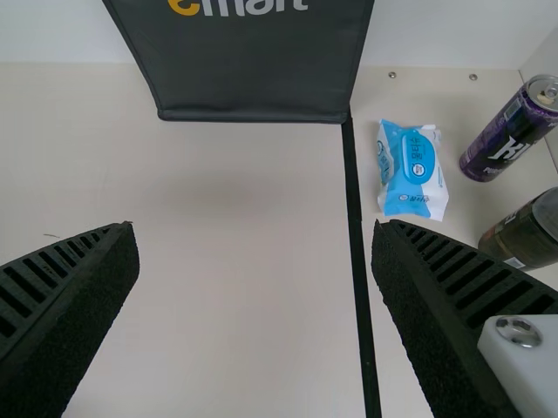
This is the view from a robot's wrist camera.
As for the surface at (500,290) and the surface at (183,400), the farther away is the surface at (183,400).
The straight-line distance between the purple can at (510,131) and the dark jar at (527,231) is 12.7 centimeters.
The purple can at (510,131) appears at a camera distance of 40.9 centimeters.
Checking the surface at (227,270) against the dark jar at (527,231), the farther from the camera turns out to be the surface at (227,270).
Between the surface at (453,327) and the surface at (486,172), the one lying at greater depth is the surface at (486,172).
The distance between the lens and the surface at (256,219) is 47.1 centimeters.
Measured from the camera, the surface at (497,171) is 47.1 centimeters away.
